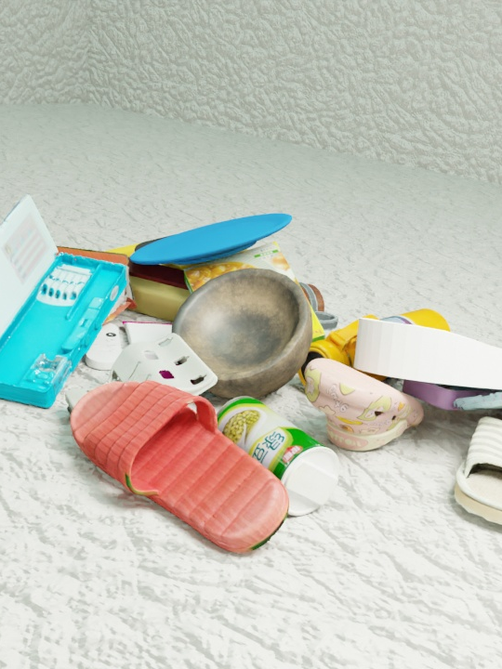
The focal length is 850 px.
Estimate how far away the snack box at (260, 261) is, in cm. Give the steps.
Opposite edges: (183, 272), (322, 326)
Physical size across the line of sight ≈ 18.8 cm
Size in pixels = √((322 − 183)² + (326 − 272)²) = 149 px
Distance from the camera = focal length × physical size / size in pixels = 850 × 18.8 / 149 = 107.2 cm
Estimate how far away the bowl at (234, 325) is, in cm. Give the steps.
Opposite edges: (174, 332), (313, 332)
Physical size across the line of sight ≈ 15.9 cm
Size in pixels = 313 − 174 = 139 px
Distance from the camera = focal length × physical size / size in pixels = 850 × 15.9 / 139 = 97.2 cm
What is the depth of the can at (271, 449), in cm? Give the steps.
Opposite edges: (235, 398), (323, 506)
Physical size across the line of sight ≈ 12.9 cm
Size in pixels = √((323 − 235)² + (506 − 398)²) = 139 px
Distance from the camera = focal length × physical size / size in pixels = 850 × 12.9 / 139 = 78.9 cm
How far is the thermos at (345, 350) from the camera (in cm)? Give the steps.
Opposite edges: (299, 372), (443, 317)
Physical size across the line of sight ≈ 19.3 cm
Size in pixels = √((443 − 299)² + (372 − 317)²) = 154 px
Distance from the camera = focal length × physical size / size in pixels = 850 × 19.3 / 154 = 106.5 cm
